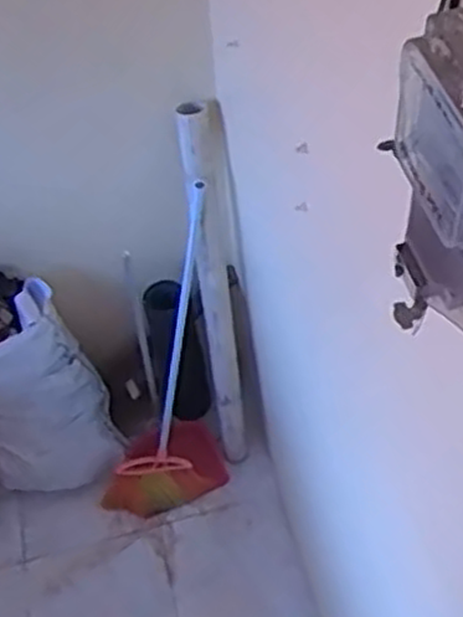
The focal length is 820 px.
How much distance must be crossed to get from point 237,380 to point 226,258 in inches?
20.12

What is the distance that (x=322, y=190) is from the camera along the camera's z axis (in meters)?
2.133

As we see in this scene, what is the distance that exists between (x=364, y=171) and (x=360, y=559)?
3.964 feet

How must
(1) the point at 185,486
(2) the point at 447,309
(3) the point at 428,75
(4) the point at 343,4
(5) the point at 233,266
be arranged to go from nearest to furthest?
(3) the point at 428,75, (2) the point at 447,309, (4) the point at 343,4, (5) the point at 233,266, (1) the point at 185,486

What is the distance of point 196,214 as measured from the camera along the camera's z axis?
7.170ft

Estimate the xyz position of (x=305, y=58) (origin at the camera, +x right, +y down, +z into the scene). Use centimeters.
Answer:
(16.3, -54.9, 176.2)

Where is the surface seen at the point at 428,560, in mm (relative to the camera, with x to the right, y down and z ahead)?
(603, 768, 2493)

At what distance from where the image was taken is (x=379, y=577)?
251.1 cm

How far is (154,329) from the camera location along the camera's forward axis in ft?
8.654

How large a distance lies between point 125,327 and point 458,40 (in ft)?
7.370

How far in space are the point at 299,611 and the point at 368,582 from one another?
22.4 cm

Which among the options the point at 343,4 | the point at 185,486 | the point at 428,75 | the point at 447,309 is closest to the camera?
the point at 428,75

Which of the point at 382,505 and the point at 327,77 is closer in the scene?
the point at 327,77

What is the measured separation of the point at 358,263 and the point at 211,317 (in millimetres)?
496

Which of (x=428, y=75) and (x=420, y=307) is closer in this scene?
(x=428, y=75)

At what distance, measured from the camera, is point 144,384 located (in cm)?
285.9

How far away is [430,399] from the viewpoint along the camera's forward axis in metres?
2.518

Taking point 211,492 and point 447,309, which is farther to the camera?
point 211,492

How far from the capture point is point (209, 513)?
2.770 m

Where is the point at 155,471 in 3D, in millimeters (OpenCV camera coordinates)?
(-248, 538, 2764)

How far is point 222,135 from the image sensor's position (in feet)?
6.618

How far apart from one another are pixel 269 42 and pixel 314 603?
167.4 centimetres

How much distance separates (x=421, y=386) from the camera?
2.516 metres
